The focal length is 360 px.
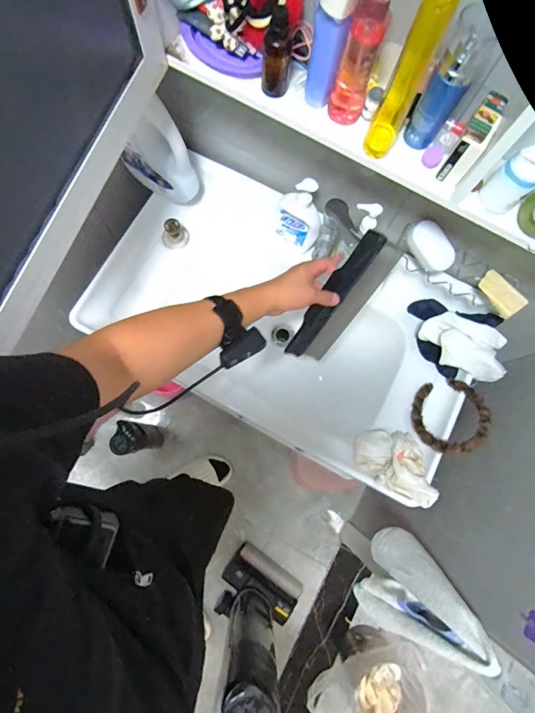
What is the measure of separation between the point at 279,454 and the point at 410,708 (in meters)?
0.854

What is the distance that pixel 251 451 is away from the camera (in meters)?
1.439

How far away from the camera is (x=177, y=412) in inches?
58.34

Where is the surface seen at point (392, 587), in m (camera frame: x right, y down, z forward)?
(0.271, 0.501, 0.791)

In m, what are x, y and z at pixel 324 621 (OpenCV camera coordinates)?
(0.209, 0.975, 1.344)

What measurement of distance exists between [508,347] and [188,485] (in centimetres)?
87.8

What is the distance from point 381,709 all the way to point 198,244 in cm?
148.7

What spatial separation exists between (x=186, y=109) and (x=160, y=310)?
0.527 meters

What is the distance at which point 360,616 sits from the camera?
1.359 metres

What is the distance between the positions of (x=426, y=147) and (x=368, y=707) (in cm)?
151.7

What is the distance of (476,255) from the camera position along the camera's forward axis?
0.712 meters

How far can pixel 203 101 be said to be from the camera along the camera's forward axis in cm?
71.0

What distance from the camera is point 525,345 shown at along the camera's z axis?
88.5cm

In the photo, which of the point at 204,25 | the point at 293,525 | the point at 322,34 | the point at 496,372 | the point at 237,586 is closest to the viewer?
the point at 322,34

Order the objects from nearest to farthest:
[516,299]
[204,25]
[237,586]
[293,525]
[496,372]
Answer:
[204,25], [516,299], [496,372], [237,586], [293,525]

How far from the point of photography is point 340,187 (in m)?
0.715

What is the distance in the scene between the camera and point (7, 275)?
391 millimetres

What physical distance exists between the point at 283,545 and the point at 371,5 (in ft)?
4.970

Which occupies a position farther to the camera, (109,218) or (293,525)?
(293,525)

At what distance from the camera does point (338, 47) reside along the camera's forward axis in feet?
1.408

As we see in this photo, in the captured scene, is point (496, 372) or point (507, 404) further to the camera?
point (507, 404)

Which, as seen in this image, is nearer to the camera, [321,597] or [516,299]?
[516,299]

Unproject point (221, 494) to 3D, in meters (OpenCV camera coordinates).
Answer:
(-0.121, 0.360, 0.951)
